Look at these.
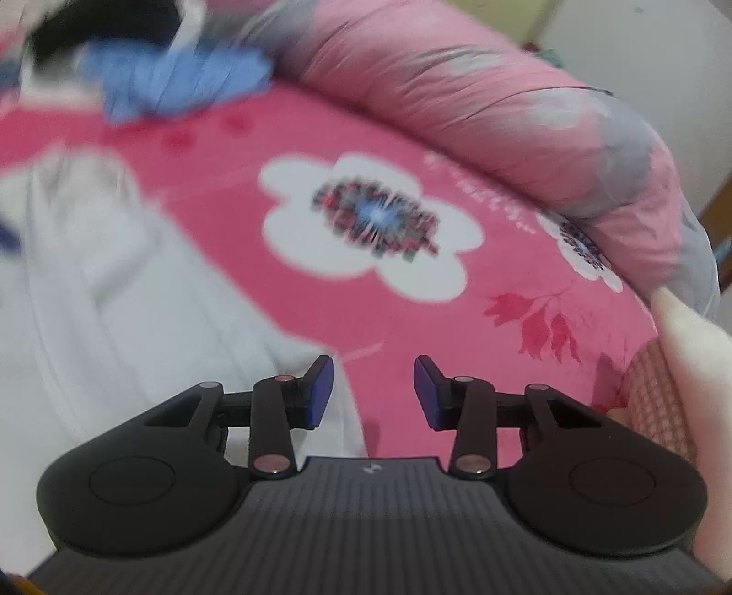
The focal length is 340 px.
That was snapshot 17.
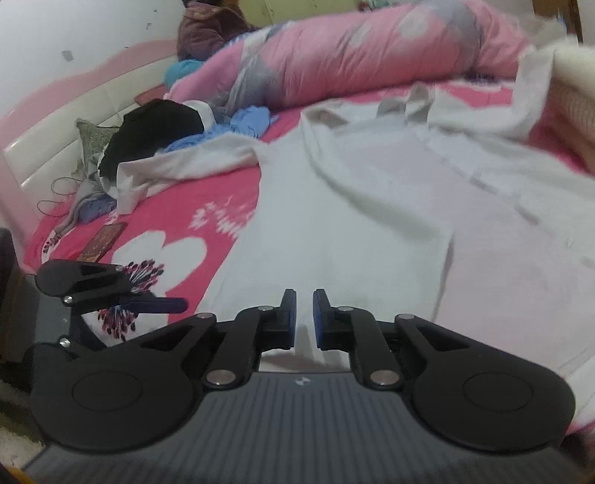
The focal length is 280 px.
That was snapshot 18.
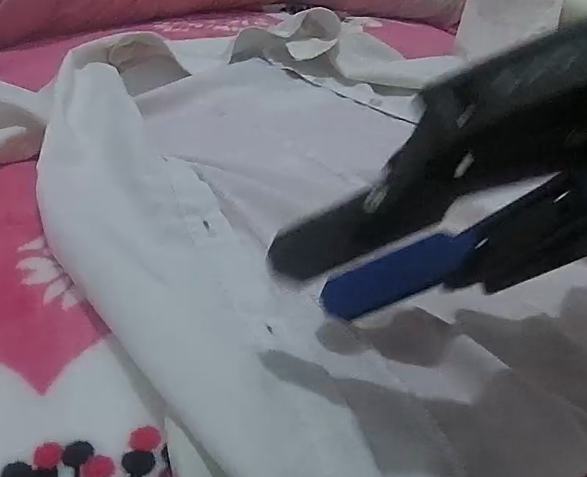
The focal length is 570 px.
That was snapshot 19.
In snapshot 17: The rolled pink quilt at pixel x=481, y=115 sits 46.1 centimetres from the camera.
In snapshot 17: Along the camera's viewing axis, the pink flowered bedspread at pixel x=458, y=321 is 30.3 centimetres out.
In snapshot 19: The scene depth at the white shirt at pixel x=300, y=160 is 35.6 centimetres.
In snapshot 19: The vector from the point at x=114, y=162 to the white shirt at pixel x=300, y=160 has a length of 11.4 centimetres.
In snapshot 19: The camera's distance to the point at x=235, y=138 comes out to 37.9 centimetres.
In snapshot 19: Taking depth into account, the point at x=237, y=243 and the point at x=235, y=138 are 13.3 centimetres apart.
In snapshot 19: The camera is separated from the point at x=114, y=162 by 30.2 centimetres.
